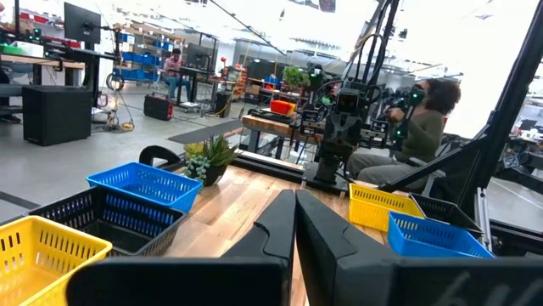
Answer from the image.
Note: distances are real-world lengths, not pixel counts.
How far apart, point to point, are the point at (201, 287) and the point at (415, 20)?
About 438.9 cm.
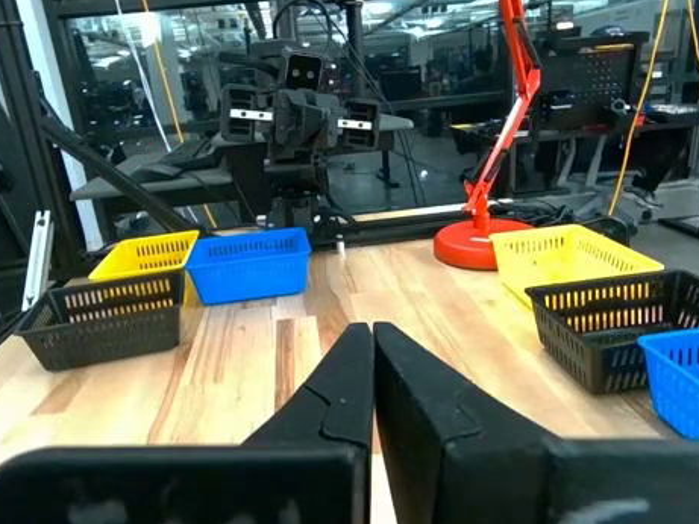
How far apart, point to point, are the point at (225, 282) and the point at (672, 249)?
About 326.3 cm.
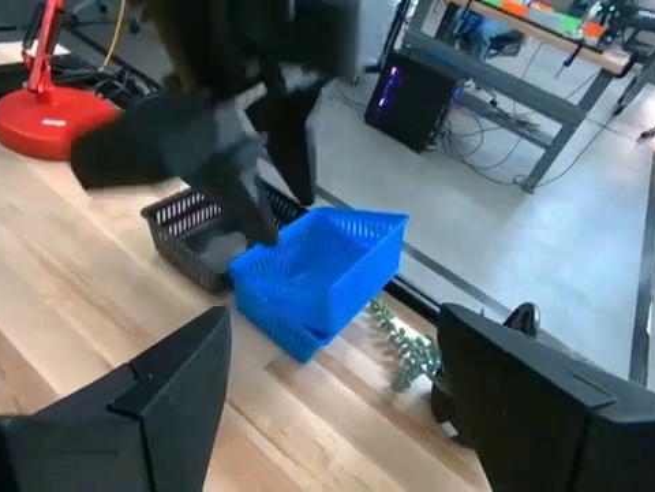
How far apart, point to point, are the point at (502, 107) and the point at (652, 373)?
About 192.5 cm.
